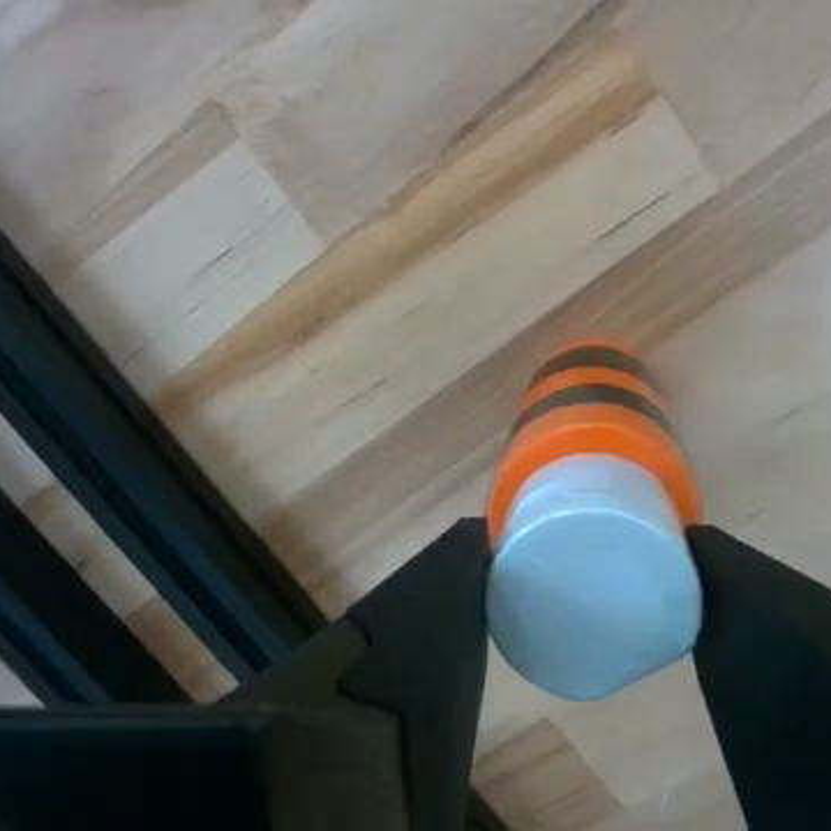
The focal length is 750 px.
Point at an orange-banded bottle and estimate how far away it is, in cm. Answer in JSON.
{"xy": [592, 504], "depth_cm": 9.0}
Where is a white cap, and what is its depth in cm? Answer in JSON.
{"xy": [592, 589], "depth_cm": 9.1}
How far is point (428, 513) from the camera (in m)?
0.196
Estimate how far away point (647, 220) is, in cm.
17.0
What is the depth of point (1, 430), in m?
0.203
